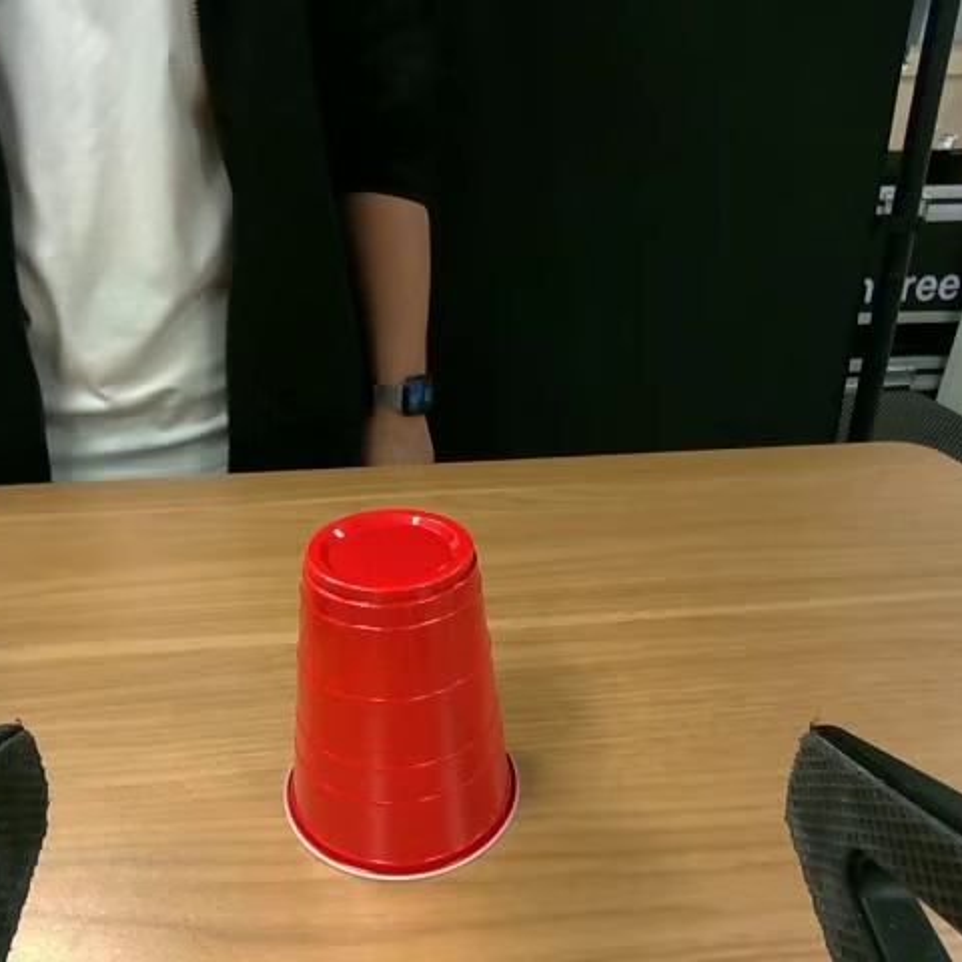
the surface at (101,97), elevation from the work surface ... 28.4 cm.
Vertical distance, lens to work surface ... 25.0 cm.
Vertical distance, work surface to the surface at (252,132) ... 25.6 cm.
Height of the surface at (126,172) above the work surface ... 23.2 cm.
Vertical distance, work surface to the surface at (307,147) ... 24.4 cm.
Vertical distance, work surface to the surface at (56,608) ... 0.0 cm.
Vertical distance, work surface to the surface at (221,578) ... 0.0 cm.
